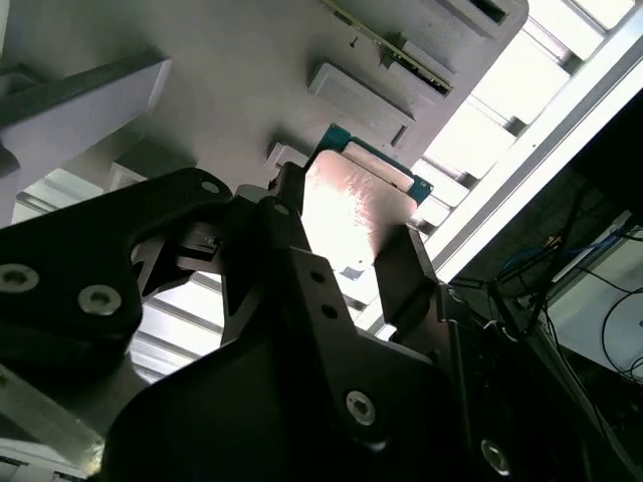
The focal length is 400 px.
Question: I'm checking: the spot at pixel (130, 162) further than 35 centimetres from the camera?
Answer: No

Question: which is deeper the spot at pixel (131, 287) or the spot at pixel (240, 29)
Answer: The spot at pixel (240, 29)

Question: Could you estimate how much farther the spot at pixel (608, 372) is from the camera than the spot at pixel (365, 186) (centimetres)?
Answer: About 132.5 centimetres

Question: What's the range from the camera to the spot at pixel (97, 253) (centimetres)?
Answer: About 7.4 centimetres

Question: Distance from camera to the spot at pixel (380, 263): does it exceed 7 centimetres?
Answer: Yes

